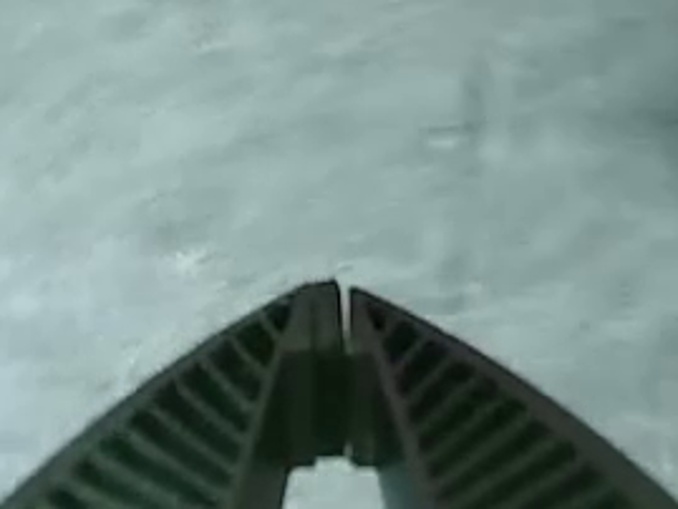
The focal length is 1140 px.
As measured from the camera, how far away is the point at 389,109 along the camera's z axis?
238 millimetres

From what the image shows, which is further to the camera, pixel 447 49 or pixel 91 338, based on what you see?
pixel 91 338

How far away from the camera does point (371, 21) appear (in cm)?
23.7

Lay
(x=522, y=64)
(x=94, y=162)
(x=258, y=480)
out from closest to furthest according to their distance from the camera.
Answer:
(x=258, y=480), (x=522, y=64), (x=94, y=162)

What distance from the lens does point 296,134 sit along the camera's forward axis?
0.244 m

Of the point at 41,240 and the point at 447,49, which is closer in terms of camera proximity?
the point at 447,49

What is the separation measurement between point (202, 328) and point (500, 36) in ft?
0.295

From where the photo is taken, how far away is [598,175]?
0.227m

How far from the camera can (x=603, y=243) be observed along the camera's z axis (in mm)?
228

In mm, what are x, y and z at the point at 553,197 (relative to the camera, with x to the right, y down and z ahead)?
(44, -11, 230)

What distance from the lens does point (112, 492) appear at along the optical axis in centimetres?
10.0

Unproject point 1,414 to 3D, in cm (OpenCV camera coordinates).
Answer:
(-7.5, 3.5, 26.7)

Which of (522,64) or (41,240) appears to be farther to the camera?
(41,240)

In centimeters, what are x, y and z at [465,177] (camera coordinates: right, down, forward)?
(2.6, -1.6, 23.5)

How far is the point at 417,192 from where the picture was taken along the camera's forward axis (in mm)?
238

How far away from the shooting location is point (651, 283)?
22.7 cm

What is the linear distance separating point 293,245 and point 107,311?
4.5 centimetres

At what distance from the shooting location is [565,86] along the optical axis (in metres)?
0.228

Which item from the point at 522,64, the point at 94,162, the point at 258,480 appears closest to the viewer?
the point at 258,480

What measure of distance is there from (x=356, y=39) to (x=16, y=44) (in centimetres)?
7.9

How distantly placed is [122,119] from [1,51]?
0.033m

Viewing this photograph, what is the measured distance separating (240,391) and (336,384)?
13 millimetres

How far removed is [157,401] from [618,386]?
140 millimetres
